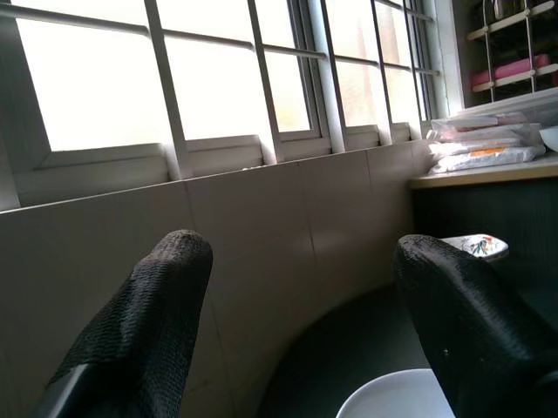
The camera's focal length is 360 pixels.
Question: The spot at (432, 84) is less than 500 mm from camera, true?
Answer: no

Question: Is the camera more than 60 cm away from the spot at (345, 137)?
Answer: yes

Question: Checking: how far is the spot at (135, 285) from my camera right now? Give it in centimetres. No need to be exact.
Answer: 7 cm

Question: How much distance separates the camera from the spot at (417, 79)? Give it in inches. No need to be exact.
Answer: 41 in

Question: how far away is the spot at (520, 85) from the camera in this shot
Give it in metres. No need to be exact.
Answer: 1.07 m

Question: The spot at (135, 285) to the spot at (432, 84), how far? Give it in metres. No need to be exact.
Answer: 1.26 m

